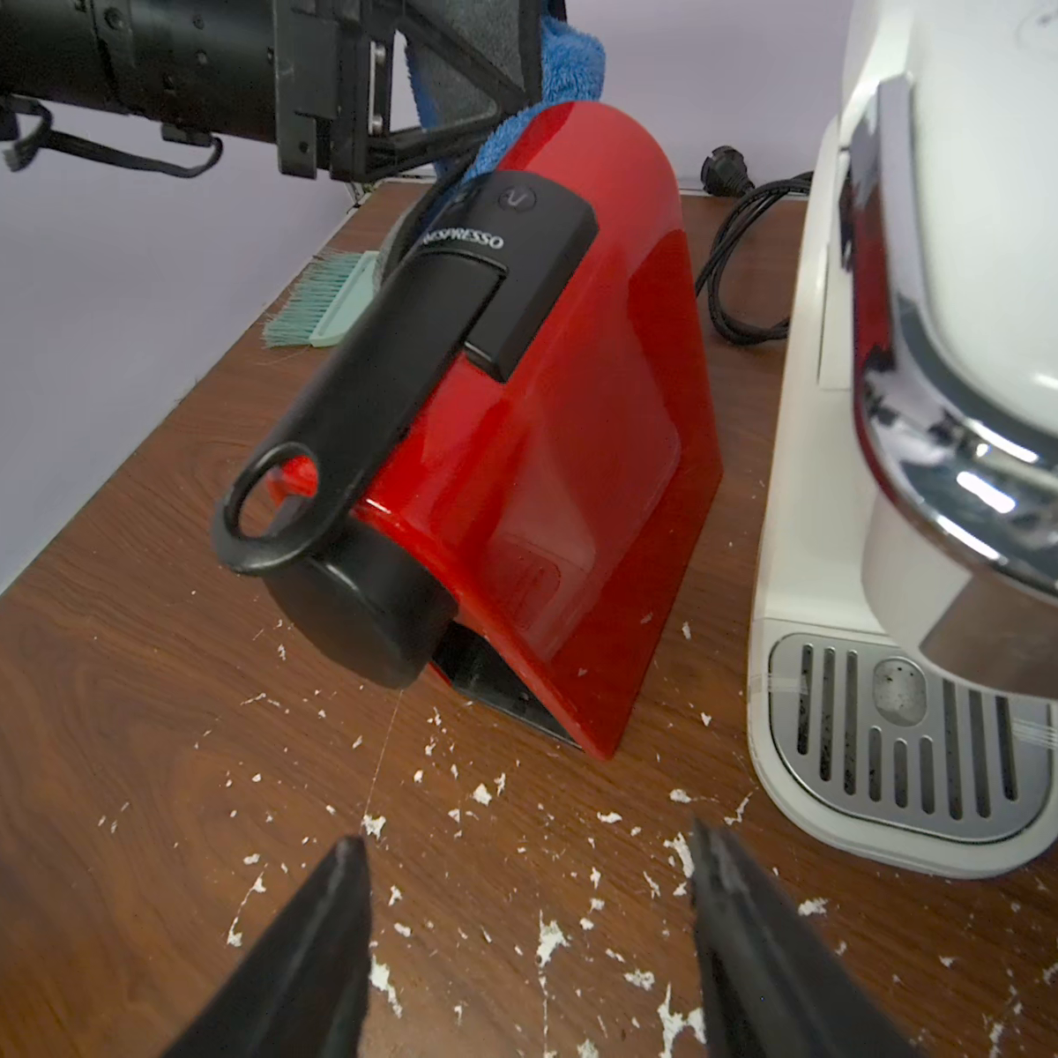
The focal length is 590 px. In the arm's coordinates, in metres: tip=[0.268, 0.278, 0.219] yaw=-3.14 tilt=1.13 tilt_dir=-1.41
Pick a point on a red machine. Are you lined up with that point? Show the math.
Red machine: pixel (494, 487)
Where the gripper would land if lowered straight down: (657, 955)
Gap right in the picture ≈ -0.013 m
Gap up in the picture ≈ 0.096 m
Picture right, in the arm's axes = (cos(yaw), sin(yaw)) = (cos(-3.14), sin(-3.14)) = (-1.000, -0.002)
Picture up, in the arm's axes = (-sin(yaw), cos(yaw)) = (0.002, -1.000)
Move = gap right × picture right + gap up × picture up = -0.013 × (-1.000, -0.002) + 0.096 × (0.002, -1.000) = (0.013, -0.096) m
Target = tip + move = (0.268, 0.278) + (0.013, -0.096) = (0.281, 0.182) m
Length of the move = √(0.013² + (-0.096)²) = 0.097 m
Lined up (within 0.02 m)? 0.097 ≥ 0.02, so no
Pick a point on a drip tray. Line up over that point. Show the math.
Drip tray: pixel (917, 751)
Where the gripper would land if lowered straight down: (657, 955)
Gap right in the picture ≈ 0.114 m
Gap up in the picture ≈ 0.062 m
Picture right, in the arm's axes = (cos(yaw), sin(yaw)) = (cos(-3.14), sin(-3.14)) = (-1.000, -0.002)
Picture up, in the arm's axes = (-sin(yaw), cos(yaw)) = (0.002, -1.000)
Move = gap right × picture right + gap up × picture up = 0.114 × (-1.000, -0.002) + 0.062 × (0.002, -1.000) = (-0.114, -0.062) m
Target = tip + move = (0.268, 0.278) + (-0.114, -0.062) = (0.154, 0.216) m
Length of the move = √((-0.114)² + (-0.062)²) = 0.130 m
Lined up to begin with (within 0.02 m)? 0.130 ≥ 0.02, so no
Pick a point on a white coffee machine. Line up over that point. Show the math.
White coffee machine: pixel (1046, 534)
Where the gripper would land if lowered straight down: (657, 955)
Gap right in the picture ≈ 0.082 m
Gap up in the picture ≈ 0.033 m
Picture right, in the arm's axes = (cos(yaw), sin(yaw)) = (cos(-3.14), sin(-3.14)) = (-1.000, -0.002)
Picture up, in the arm's axes = (-sin(yaw), cos(yaw)) = (0.002, -1.000)
Move = gap right × picture right + gap up × picture up = 0.082 × (-1.000, -0.002) + 0.033 × (0.002, -1.000) = (-0.082, -0.033) m
Target = tip + move = (0.268, 0.278) + (-0.082, -0.033) = (0.186, 0.245) m
Length of the move = √((-0.082)² + (-0.033)²) = 0.088 m
Lined up to begin with (within 0.02 m)? 0.088 ≥ 0.02, so no
